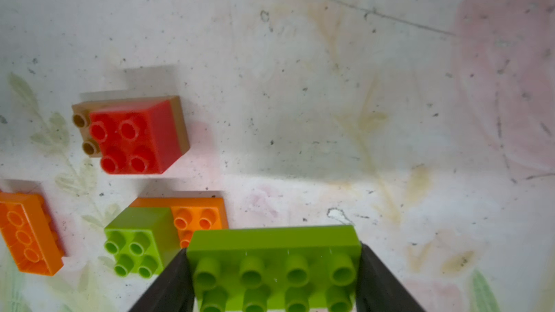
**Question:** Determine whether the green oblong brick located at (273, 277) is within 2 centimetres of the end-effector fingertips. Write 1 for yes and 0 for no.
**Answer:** 1

